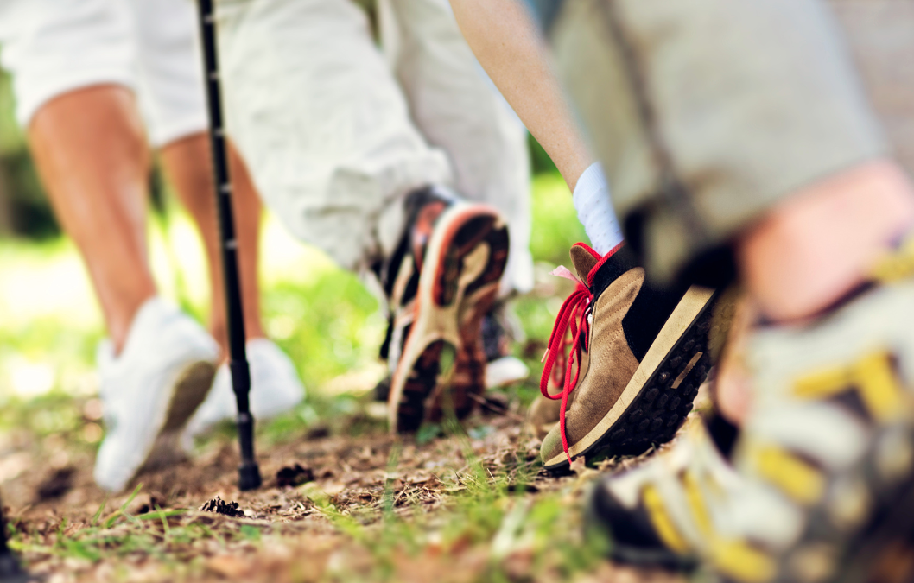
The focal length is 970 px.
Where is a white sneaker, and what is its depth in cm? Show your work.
Pixel: (151, 390)
Edge pixels: (112, 491), (180, 312)
Size in the image = √((180 - 112)² + (491 - 312)²) = 191 px
Real size ≈ 24.3 cm
Depth = focal length × real size / size in the image = 970 × 24.3 / 191 = 123.4 cm
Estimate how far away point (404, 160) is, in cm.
120.1
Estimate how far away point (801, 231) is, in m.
0.590
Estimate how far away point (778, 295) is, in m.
0.597
